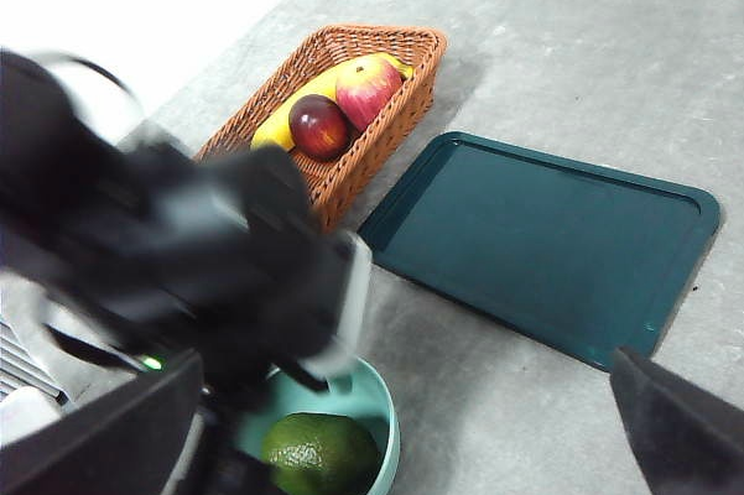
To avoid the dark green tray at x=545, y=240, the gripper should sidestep left.
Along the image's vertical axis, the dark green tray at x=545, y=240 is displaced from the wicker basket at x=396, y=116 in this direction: down.
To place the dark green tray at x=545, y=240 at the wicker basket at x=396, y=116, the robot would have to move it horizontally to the left in the image.
